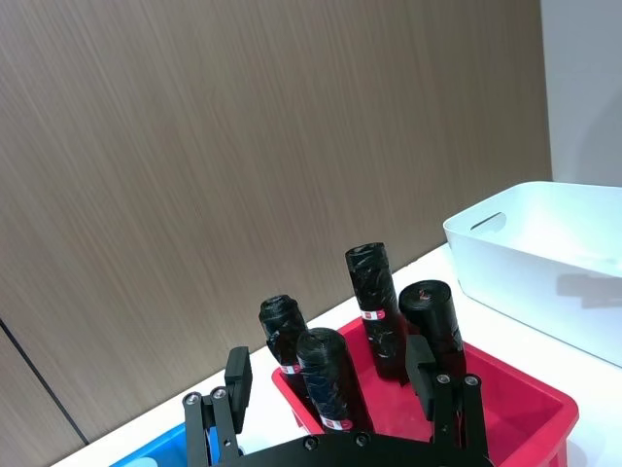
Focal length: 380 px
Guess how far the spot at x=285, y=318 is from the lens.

37.8 centimeters.

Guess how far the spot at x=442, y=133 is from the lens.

69.5 centimeters.

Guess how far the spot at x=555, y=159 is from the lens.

83.3 centimeters.

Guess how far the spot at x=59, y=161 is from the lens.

44.9 centimeters.

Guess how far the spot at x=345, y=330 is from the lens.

46.5 centimeters.

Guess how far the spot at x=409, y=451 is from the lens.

13.0 centimeters.

